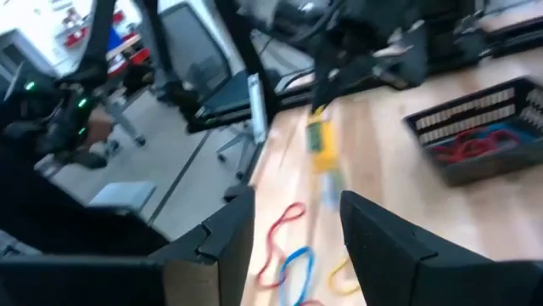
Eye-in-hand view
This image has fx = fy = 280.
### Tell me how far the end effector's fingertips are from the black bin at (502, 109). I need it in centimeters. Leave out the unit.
39.8

